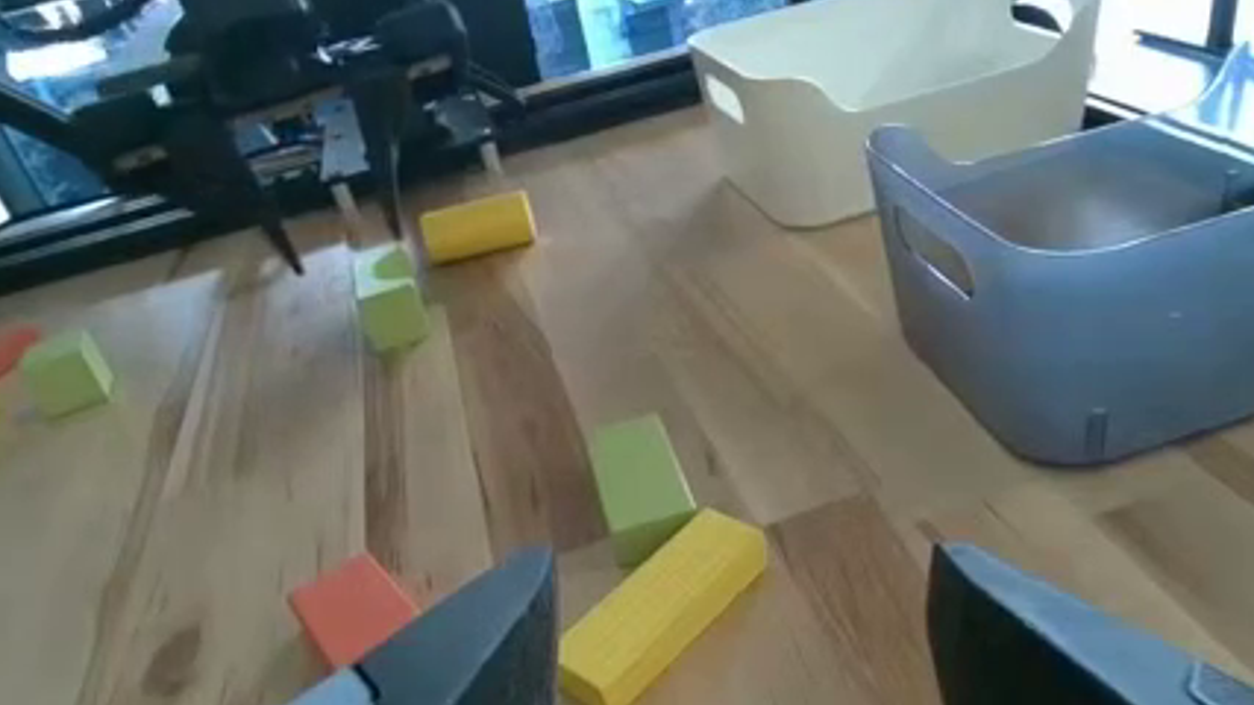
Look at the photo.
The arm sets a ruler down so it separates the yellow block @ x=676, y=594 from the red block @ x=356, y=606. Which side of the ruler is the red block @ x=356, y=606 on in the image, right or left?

left

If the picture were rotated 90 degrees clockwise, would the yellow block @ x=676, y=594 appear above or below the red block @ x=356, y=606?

below

